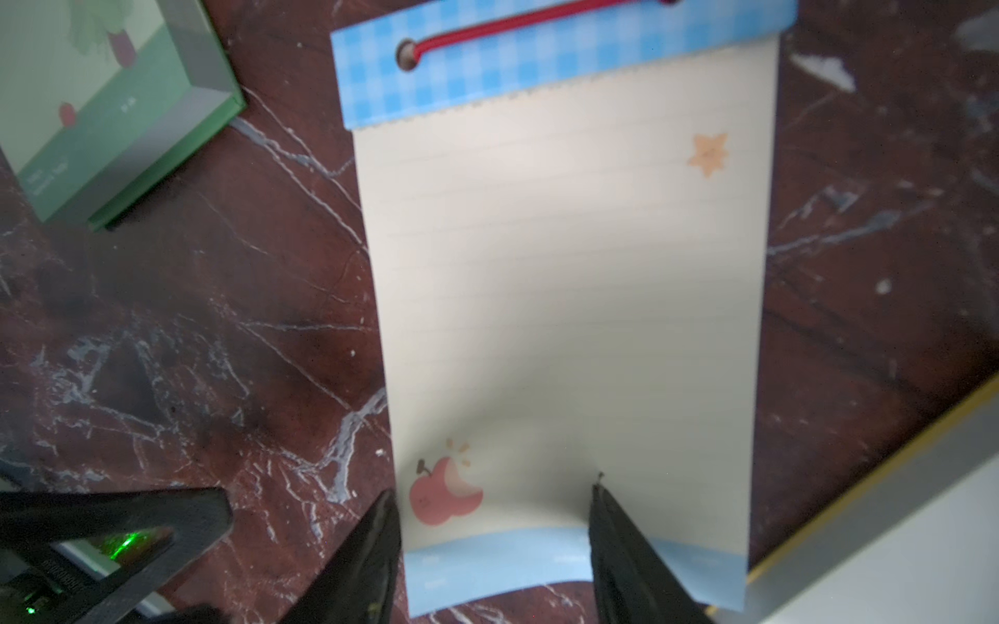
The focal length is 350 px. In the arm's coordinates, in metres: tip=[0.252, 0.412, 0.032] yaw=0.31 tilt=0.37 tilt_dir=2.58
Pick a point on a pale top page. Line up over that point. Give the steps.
Pale top page: pixel (567, 209)
Spot straight below the gripper: (497, 495)
Error right in the picture ≈ 0.016 m
Error up in the picture ≈ 0.073 m
Picture right, in the arm's axes = (cos(yaw), sin(yaw)) = (cos(0.31), sin(0.31)) = (0.952, 0.305)
Picture up, in the arm's axes = (-sin(yaw), cos(yaw)) = (-0.305, 0.952)
Move = error right × picture right + error up × picture up = 0.016 × (0.952, 0.305) + 0.073 × (-0.305, 0.952) = (-0.007, 0.074) m
New position = tip + move = (0.252, 0.412) + (-0.007, 0.074) = (0.245, 0.486) m
Distance to move = √((-0.007)² + 0.074²) = 0.074 m
Lined up already (within 0.02 m)? 0.074 ≥ 0.02, so no
